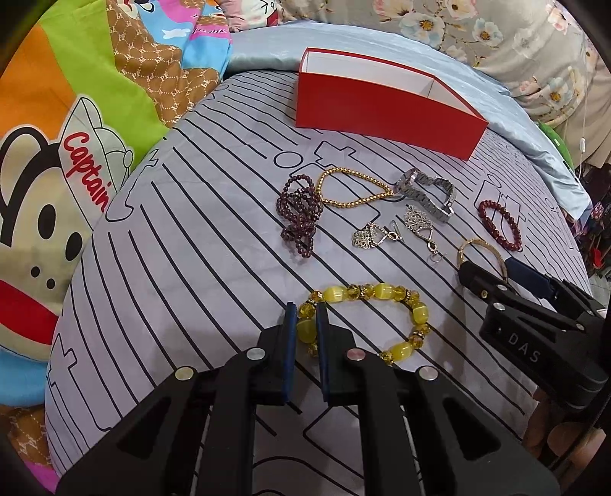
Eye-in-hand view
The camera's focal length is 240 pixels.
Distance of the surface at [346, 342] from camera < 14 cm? yes
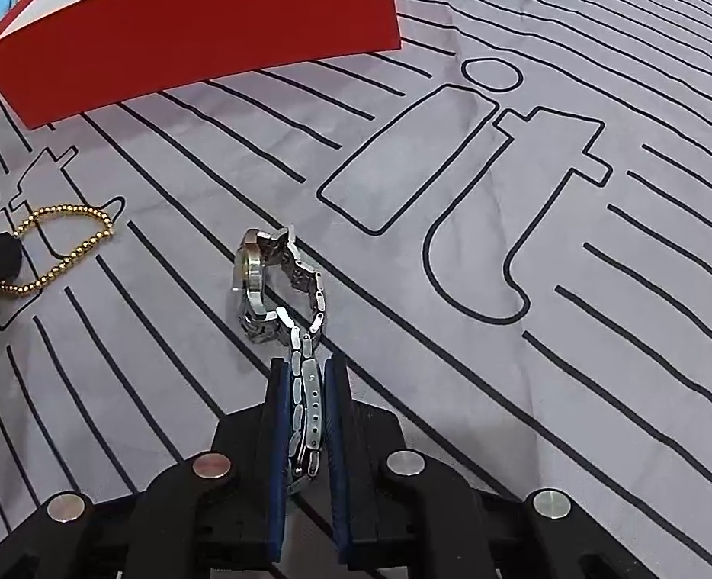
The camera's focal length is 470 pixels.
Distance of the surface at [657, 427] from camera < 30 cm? yes
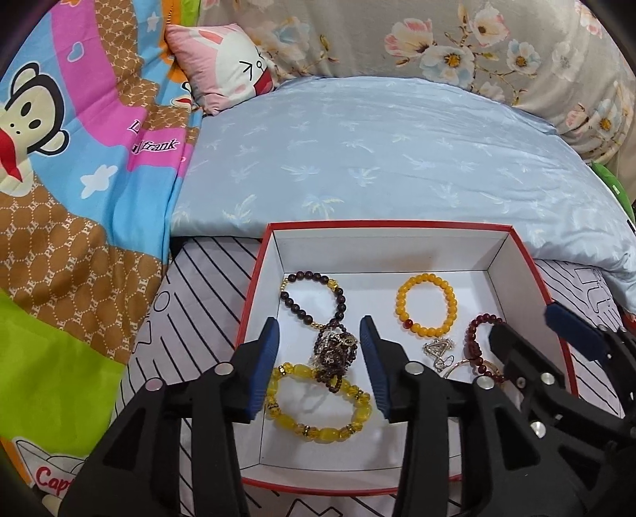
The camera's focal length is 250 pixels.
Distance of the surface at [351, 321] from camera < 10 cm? no
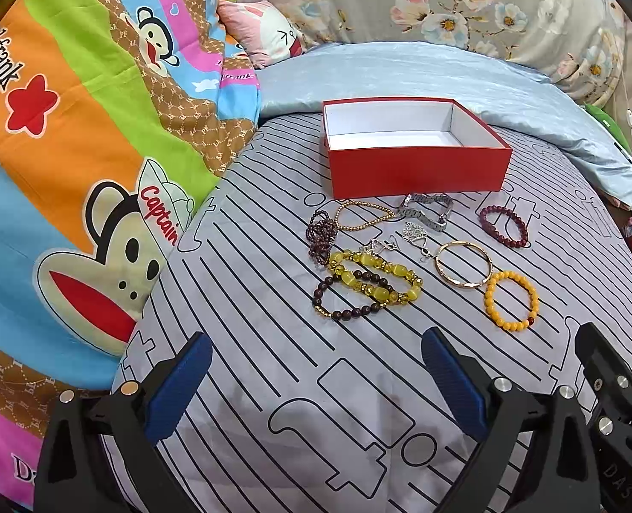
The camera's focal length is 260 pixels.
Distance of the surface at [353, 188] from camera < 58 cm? yes
